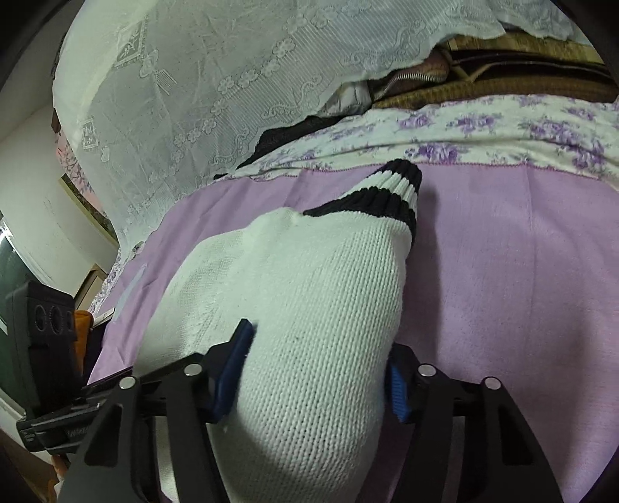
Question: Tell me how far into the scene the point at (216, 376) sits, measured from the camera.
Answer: 71 millimetres.

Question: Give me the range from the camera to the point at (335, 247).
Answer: 110 millimetres.

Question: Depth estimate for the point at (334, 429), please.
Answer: 62 millimetres.

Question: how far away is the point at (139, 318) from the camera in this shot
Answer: 302 millimetres.

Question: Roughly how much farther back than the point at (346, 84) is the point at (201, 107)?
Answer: 107 millimetres.

